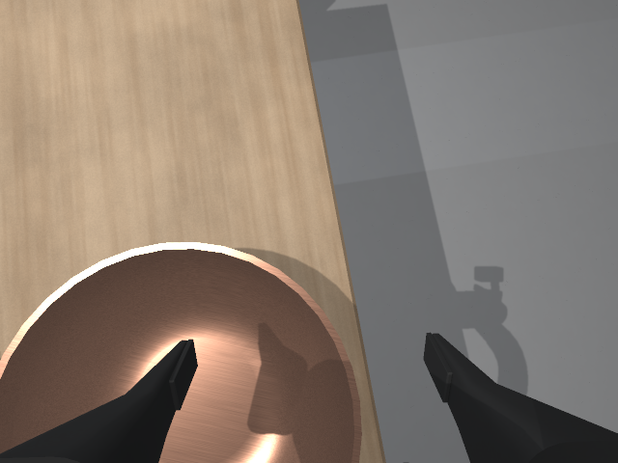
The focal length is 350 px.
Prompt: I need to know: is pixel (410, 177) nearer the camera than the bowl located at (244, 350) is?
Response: No

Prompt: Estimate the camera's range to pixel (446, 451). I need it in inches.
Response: 41.3

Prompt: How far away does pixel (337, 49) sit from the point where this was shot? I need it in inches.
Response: 49.0

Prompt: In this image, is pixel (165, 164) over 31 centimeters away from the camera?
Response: No

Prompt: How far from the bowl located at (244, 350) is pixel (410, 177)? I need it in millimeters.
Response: 1105

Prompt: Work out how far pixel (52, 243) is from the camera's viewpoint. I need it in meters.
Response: 0.181

